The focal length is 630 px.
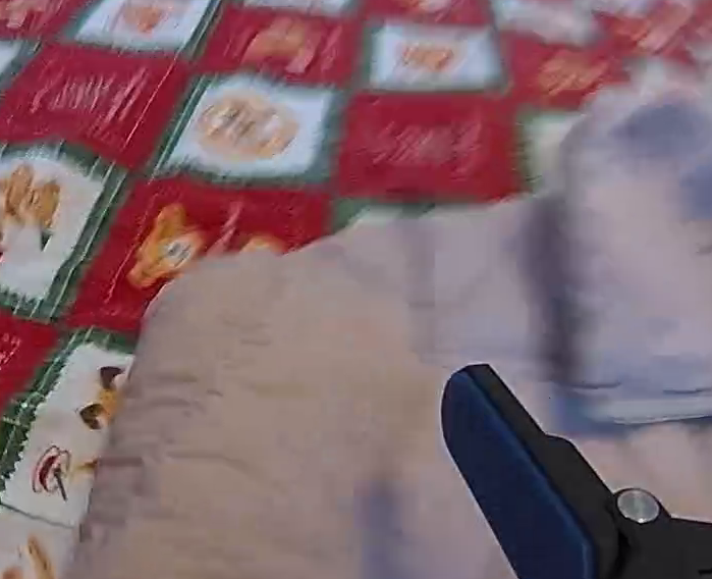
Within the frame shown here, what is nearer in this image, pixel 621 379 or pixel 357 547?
pixel 357 547

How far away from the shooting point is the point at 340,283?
8.00 inches

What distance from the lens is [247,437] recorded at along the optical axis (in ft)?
0.478

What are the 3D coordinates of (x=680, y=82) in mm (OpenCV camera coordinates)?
(237, -128, 384)

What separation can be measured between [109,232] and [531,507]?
0.203m

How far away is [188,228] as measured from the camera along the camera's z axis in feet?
0.812

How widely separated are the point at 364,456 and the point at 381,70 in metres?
0.250

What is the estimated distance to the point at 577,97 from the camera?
1.146 ft

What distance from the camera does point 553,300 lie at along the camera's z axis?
203mm

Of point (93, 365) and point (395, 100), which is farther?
point (395, 100)

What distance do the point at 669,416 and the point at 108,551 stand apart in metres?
0.163

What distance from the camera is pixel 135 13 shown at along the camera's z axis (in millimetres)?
347

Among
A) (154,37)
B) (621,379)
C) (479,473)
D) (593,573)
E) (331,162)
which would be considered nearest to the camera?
(593,573)

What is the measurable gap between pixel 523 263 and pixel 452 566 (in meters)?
0.112

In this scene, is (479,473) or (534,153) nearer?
(479,473)

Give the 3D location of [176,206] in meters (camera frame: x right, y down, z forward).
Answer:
(-0.075, -0.034, 0.254)

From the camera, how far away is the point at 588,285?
18.4cm

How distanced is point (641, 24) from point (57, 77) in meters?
0.434

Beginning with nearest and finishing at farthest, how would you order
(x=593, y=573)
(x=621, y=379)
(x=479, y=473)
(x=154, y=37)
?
(x=593, y=573) < (x=479, y=473) < (x=621, y=379) < (x=154, y=37)

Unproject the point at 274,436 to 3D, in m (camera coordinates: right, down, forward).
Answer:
(-0.018, 0.035, 0.148)

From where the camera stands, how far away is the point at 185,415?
0.147 m

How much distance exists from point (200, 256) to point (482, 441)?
0.542 ft

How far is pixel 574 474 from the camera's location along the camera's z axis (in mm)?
87
